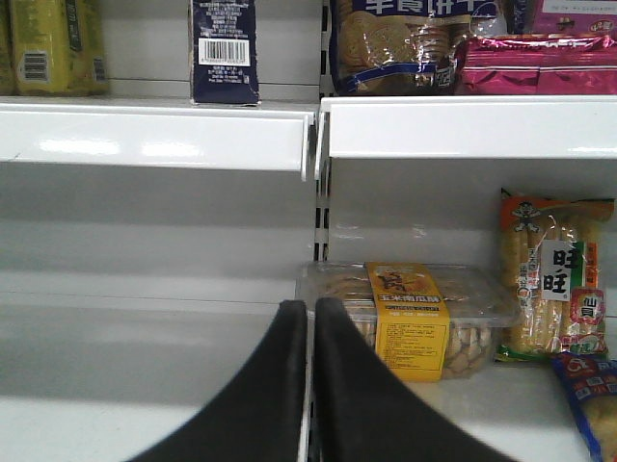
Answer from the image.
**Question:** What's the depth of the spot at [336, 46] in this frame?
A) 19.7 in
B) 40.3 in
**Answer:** A)

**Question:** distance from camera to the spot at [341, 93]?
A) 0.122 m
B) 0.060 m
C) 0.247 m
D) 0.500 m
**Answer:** D)

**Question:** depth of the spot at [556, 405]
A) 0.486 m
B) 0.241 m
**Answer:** A)

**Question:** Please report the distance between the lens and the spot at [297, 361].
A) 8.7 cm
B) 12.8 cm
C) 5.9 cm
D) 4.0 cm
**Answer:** A)

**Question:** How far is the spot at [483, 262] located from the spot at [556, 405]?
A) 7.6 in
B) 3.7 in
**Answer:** A)

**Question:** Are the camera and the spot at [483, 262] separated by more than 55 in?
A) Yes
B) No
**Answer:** B)

